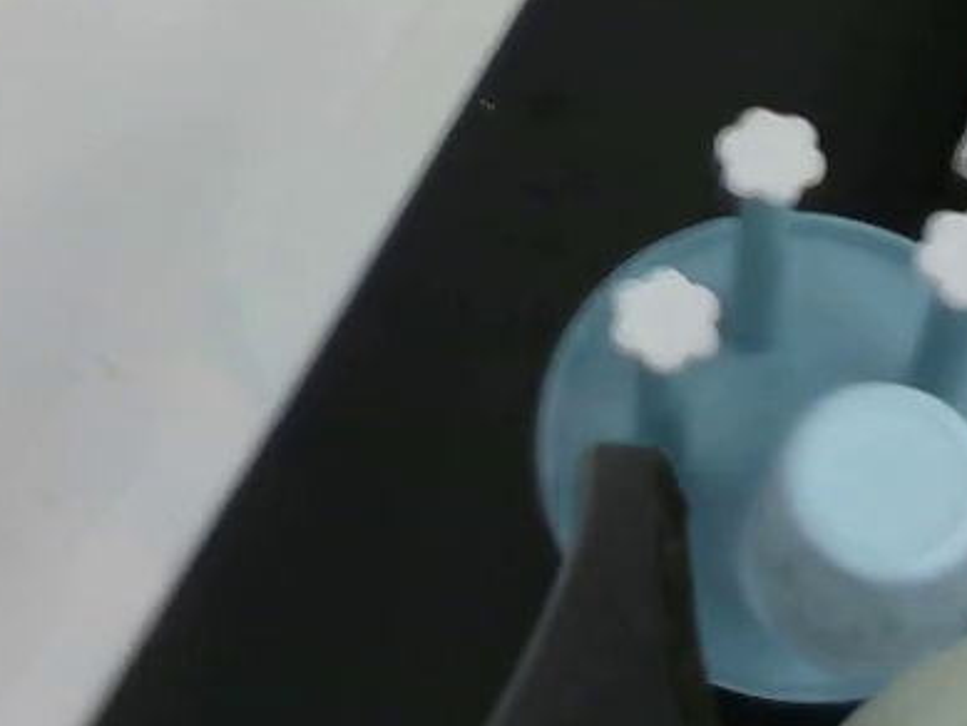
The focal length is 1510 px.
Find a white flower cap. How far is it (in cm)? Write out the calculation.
Location: (664, 317)
Opposite edges: (612, 320), (717, 320)
Span in the image = 717 - 612 = 105 px
Real span ~ 3.1 cm
Distance = focal length * real span / span in the image = 1510 * 3.1 / 105 = 44.6 cm
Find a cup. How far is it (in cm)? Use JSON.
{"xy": [868, 523], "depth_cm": 41.3}
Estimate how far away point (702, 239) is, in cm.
60.3
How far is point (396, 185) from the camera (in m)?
0.624
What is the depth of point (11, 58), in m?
0.384
